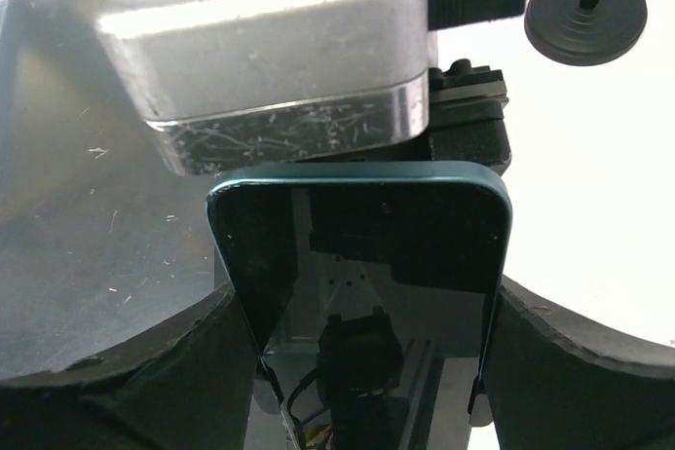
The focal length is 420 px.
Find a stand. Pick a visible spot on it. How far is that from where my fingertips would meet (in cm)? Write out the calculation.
Where the fingertips would meet: at (368, 270), depth ≈ 14.9 cm
Stand: at (587, 18), depth ≈ 41.2 cm
Ahead = object depth - fingertip depth = 41.2 - 14.9 = 26.3 cm
Right of the fingertips ≈ 21.5 cm
Down from the fingertips ≈ -21.6 cm
Straight-line distance = sqrt(ahead^2 + right^2 + down^2) = sqrt(26.3^2 + 21.5^2 + (-21.6)^2) = 40.3 cm
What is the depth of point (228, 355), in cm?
10.7
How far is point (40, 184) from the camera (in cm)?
49.3
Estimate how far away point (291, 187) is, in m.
0.098
